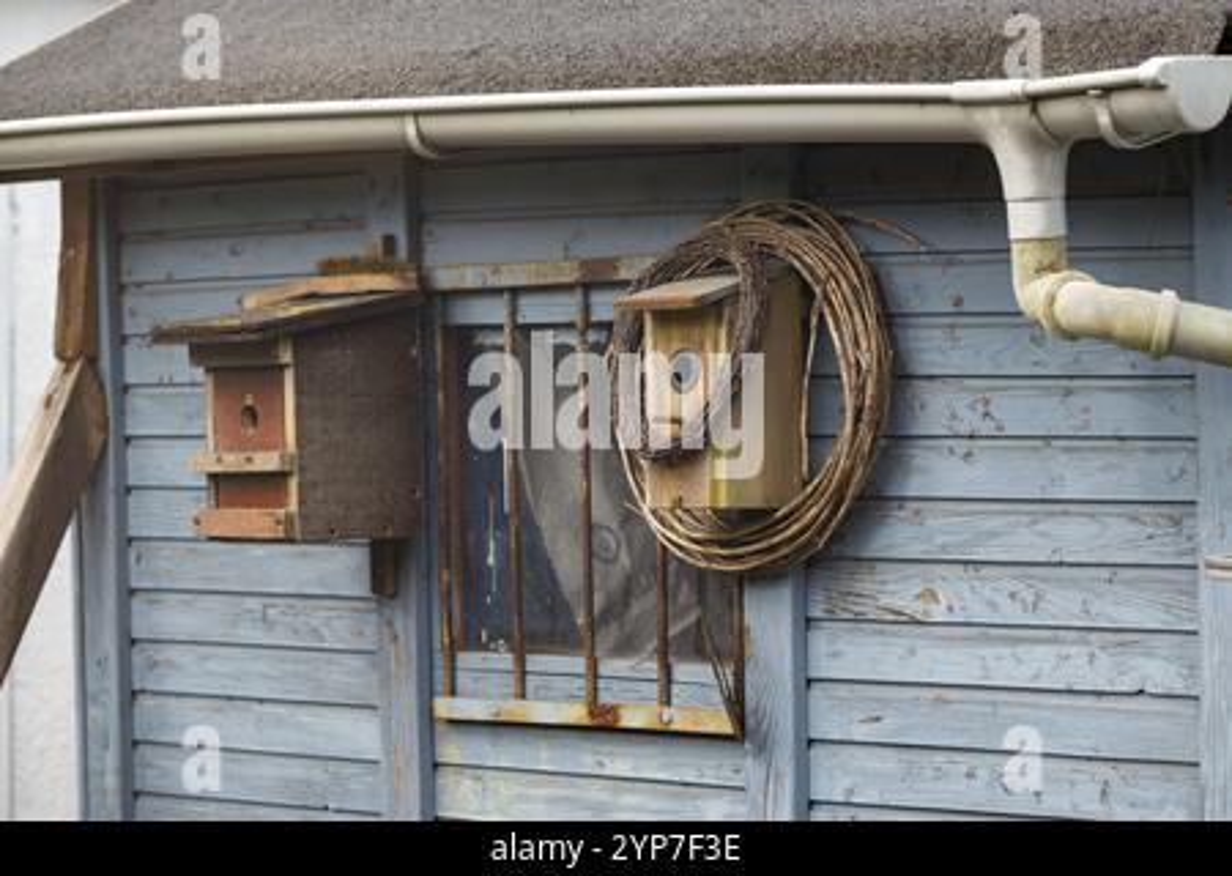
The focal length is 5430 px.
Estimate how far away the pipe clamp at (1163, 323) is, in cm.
999.2
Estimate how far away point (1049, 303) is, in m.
10.312
